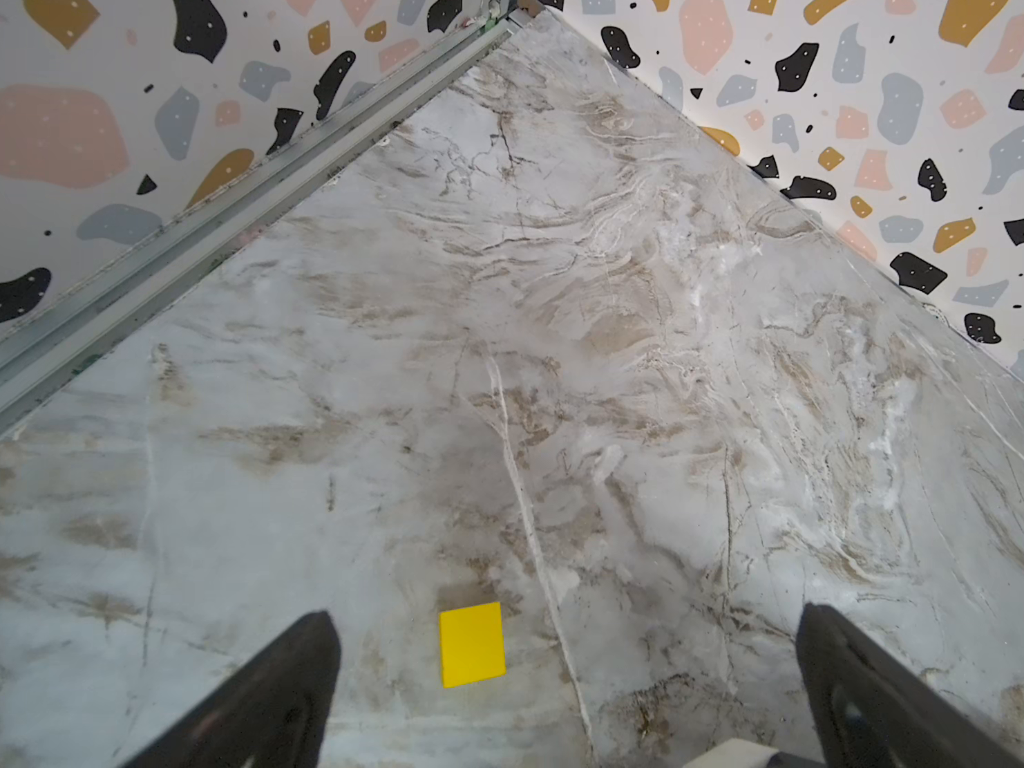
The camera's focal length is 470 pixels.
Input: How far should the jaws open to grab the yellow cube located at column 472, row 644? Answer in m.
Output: ~0.030 metres.
